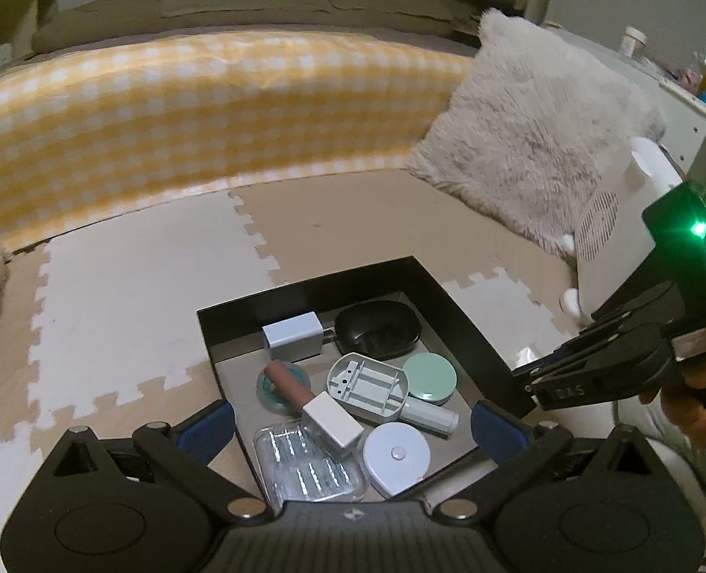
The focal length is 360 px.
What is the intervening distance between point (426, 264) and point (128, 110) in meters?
0.42

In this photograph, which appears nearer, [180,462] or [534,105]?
[180,462]

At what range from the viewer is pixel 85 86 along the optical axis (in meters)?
0.27

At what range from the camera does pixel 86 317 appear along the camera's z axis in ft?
0.99

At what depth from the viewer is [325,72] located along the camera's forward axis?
1.387 ft

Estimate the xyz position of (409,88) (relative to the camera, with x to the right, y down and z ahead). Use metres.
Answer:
(0.089, -0.319, 0.506)

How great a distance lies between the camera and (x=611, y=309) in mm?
351

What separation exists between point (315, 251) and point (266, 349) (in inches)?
6.39

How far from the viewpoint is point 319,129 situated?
0.50 m

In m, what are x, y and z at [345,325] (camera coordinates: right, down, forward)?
(-0.007, 0.034, 0.315)

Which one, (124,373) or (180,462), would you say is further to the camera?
(124,373)

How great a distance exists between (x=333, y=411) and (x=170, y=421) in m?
0.14

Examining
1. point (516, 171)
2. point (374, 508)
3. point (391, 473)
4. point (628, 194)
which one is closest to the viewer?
point (374, 508)

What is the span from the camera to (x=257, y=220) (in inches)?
17.89

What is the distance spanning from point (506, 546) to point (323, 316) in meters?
0.28

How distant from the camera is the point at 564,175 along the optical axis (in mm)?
461

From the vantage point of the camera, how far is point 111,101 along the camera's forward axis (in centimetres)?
30.3

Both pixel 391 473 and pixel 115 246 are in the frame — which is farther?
pixel 115 246

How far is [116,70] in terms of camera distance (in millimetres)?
287

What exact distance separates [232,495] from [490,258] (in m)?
0.48

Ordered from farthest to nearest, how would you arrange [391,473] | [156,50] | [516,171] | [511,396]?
[516,171] > [156,50] > [511,396] > [391,473]

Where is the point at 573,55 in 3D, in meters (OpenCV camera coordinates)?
(0.352, -0.387, 0.410)

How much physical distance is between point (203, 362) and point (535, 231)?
1.658 feet
